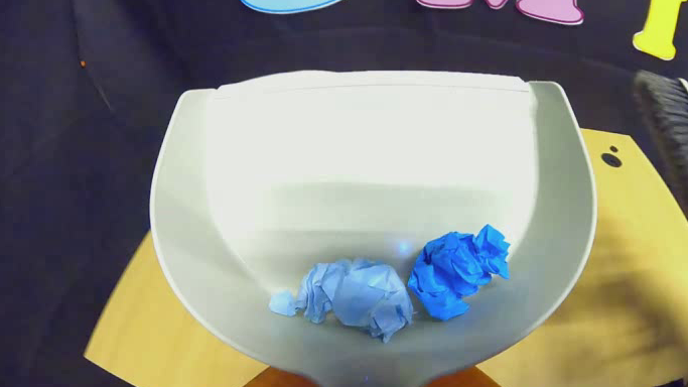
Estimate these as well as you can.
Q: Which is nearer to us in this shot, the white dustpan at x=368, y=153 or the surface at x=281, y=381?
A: It looks like the surface at x=281, y=381 is nearer.
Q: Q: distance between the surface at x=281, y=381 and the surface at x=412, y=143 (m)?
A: Roughly 0.129 m.
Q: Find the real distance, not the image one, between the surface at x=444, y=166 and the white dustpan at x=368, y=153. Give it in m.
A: 0.036 m
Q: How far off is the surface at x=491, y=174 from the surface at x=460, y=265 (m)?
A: Just about 0.051 m.
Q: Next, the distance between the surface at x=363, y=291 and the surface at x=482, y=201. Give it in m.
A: Somewhere around 0.072 m.
